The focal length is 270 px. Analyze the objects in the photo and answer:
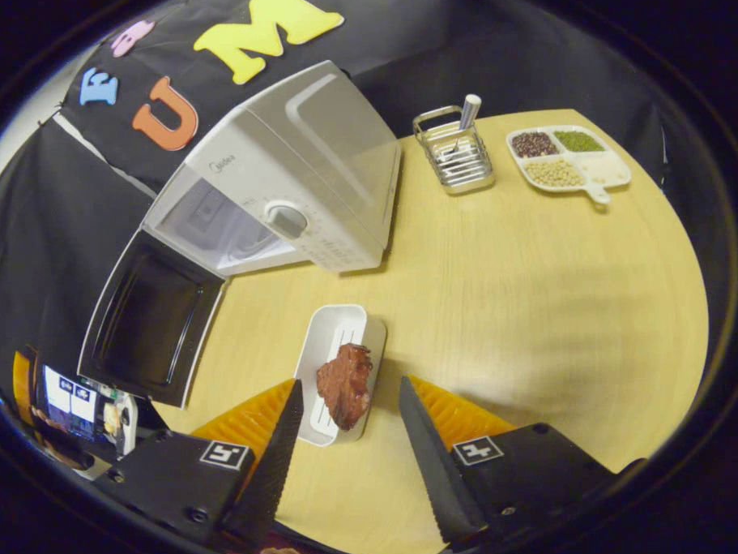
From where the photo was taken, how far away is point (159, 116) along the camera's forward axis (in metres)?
0.457

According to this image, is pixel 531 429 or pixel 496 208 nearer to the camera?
pixel 531 429

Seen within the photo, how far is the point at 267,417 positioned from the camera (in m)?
0.092

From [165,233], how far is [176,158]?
19.76 inches

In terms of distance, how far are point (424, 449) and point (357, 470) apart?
169mm

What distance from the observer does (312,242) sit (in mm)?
272

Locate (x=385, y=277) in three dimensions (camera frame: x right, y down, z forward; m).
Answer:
(0.020, 0.000, 0.309)

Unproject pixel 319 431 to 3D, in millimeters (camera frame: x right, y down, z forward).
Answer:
(-47, 185, 224)

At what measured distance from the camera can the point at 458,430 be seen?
85 millimetres

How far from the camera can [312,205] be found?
216 millimetres

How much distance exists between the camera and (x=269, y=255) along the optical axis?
0.405 m

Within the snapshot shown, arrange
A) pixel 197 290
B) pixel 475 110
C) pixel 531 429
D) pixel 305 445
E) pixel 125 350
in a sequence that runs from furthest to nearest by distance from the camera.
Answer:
pixel 197 290, pixel 125 350, pixel 305 445, pixel 475 110, pixel 531 429

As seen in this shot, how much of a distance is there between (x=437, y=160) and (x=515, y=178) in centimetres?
10.7

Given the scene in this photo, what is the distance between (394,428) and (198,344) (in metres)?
0.456

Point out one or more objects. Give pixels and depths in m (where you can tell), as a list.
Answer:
- wire utensil rack (454, 156)
- microwave (296, 185): 0.196 m
- white oblong dish (330, 347): 0.277 m

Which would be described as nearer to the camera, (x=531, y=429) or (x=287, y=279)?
(x=531, y=429)

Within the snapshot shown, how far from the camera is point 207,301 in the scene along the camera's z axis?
1.586 feet

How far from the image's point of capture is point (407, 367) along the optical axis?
23.3 cm
